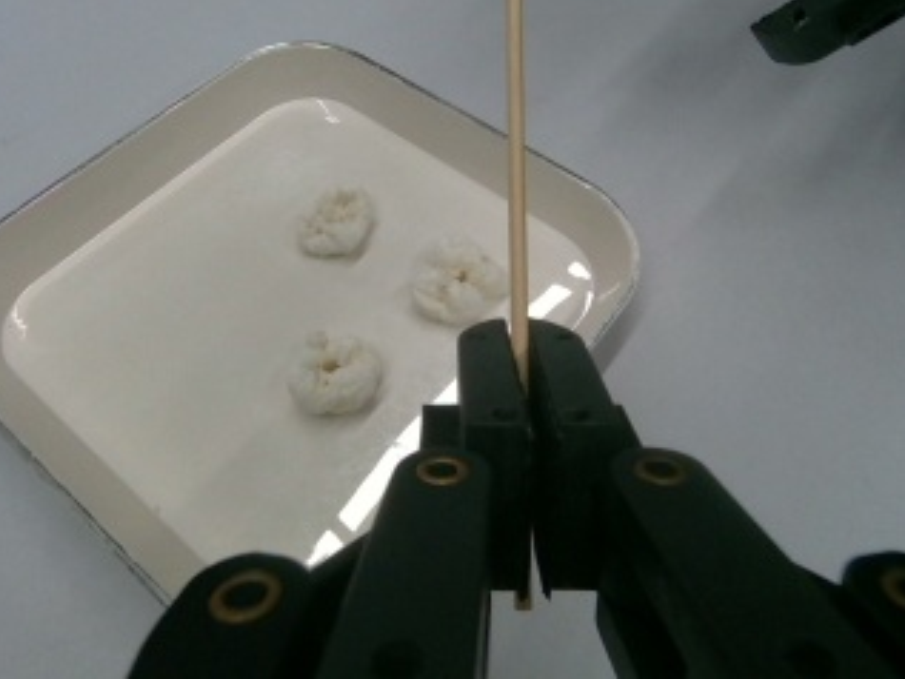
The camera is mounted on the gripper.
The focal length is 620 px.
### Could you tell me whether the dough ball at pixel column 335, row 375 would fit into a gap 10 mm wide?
No.

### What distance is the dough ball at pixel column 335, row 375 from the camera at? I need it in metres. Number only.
0.157

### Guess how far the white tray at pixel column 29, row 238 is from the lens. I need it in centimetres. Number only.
17.8

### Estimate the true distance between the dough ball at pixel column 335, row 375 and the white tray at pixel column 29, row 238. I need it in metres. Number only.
0.102

